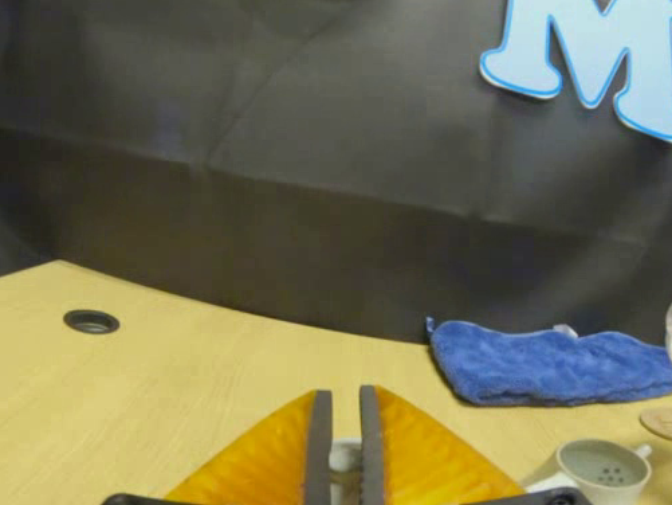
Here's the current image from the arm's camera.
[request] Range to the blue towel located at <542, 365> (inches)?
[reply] Around 17.4 inches
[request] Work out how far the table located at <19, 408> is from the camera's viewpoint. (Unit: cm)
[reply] Around 20.5 centimetres
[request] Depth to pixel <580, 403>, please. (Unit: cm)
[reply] Around 38.5 centimetres
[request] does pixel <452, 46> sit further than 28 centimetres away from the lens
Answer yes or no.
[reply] Yes
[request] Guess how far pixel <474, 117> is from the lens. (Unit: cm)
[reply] Around 50.0 centimetres
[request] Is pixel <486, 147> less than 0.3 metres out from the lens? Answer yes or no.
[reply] No
